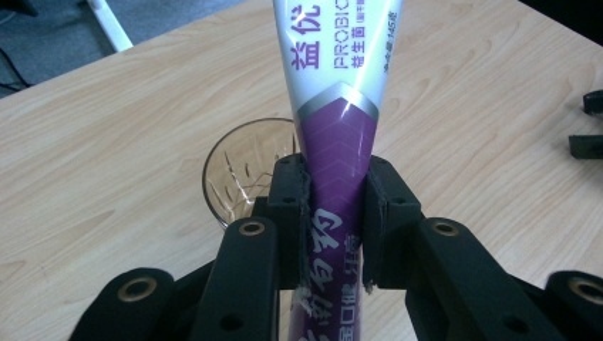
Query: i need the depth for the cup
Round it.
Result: Roughly 0.22 meters.
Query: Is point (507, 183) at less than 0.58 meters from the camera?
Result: yes
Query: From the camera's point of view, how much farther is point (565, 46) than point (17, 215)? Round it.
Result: 0.12 meters.
